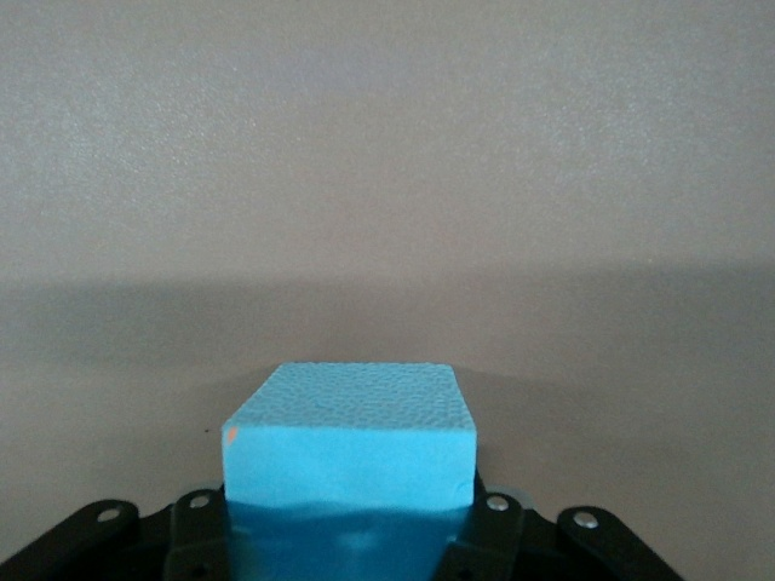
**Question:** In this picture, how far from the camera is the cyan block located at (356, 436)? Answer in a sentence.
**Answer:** Its depth is about 4.2 inches.

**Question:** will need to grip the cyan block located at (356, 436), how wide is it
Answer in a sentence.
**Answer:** I'd put it at 2.3 inches.

